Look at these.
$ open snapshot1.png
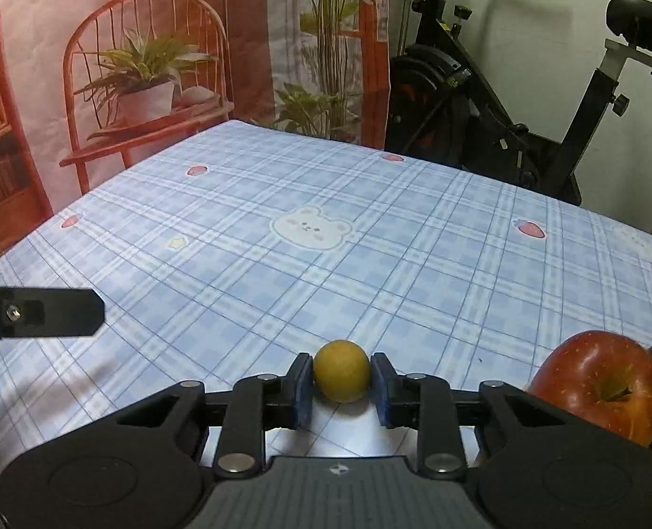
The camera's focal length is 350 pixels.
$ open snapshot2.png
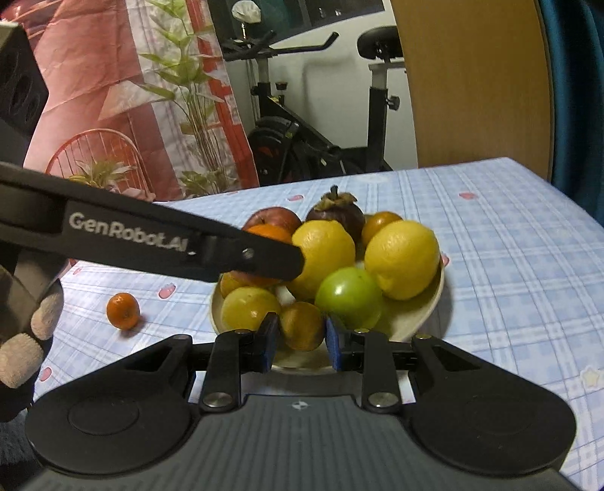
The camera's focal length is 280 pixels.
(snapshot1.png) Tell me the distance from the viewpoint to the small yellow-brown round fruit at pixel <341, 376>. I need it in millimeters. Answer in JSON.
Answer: {"value_mm": 131}
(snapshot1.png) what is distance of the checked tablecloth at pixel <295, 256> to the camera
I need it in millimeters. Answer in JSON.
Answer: {"value_mm": 244}
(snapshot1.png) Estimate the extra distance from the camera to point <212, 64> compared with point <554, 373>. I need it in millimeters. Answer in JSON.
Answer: {"value_mm": 617}
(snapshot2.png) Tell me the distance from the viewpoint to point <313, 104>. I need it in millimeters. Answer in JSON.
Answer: {"value_mm": 1323}
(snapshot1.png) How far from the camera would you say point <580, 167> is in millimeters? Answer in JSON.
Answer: {"value_mm": 880}
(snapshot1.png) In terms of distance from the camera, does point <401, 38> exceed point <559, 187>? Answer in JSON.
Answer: {"value": true}
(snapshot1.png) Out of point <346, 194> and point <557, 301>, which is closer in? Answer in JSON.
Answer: {"value": "point <557, 301>"}
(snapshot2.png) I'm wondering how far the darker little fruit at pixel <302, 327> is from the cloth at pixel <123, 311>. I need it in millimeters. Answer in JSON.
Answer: {"value_mm": 215}
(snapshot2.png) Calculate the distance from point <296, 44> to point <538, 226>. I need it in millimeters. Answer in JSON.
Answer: {"value_mm": 1407}
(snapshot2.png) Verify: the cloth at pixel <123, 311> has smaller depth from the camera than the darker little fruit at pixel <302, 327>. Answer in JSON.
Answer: {"value": false}
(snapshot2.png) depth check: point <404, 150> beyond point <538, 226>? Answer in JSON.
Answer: {"value": true}
